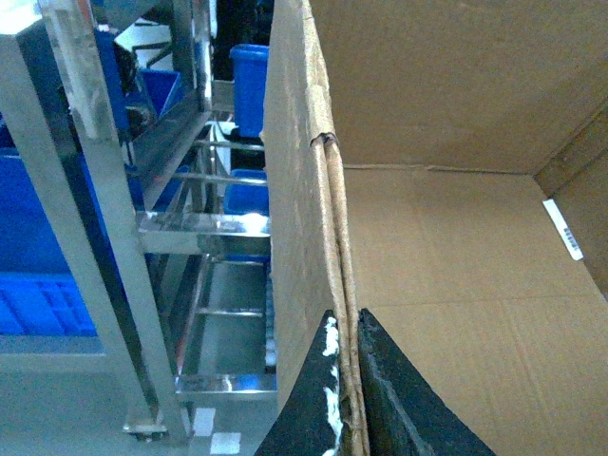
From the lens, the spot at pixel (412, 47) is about 27 cm away.
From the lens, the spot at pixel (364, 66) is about 28 cm away.
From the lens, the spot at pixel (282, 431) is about 6 cm away.
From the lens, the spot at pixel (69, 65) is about 36 cm away.
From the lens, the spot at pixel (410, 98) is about 31 cm away.
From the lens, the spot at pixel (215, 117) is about 111 cm away.
